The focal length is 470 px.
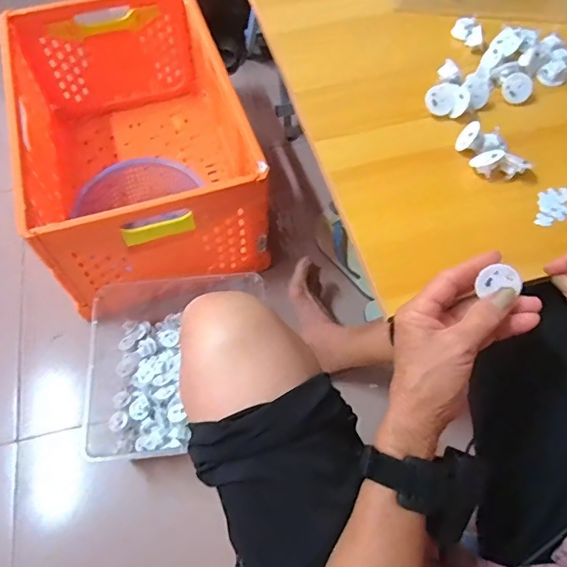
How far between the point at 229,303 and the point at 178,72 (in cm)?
99.9

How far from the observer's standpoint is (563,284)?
1.281ft

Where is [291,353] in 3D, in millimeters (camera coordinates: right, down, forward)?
(7, 60, 407)

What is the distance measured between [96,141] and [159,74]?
0.795 feet

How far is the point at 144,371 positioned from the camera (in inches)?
33.02

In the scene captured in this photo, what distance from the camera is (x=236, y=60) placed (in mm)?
1337

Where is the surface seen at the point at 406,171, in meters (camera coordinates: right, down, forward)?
(0.132, -0.120, 0.504)

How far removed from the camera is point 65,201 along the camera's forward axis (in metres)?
1.01

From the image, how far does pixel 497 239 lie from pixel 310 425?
0.26 m

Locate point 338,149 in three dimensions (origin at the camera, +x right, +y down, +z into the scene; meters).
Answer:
(0.059, -0.145, 0.509)

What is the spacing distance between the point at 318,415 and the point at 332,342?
17.80 inches

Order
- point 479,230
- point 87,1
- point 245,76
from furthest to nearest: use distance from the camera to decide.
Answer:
point 245,76 → point 87,1 → point 479,230

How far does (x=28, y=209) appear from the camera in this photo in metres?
0.72

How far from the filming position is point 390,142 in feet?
1.71

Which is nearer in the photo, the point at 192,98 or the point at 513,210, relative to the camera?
the point at 513,210

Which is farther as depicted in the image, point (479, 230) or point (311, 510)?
point (479, 230)

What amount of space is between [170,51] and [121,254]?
634mm

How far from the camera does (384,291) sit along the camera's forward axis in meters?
0.43

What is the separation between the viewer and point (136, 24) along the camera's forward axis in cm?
107.4

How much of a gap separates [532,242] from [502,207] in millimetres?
47

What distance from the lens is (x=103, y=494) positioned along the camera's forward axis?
106.8 centimetres

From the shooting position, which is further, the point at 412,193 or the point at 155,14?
the point at 155,14

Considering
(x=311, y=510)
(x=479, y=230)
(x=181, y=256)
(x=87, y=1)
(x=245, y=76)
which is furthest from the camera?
(x=245, y=76)
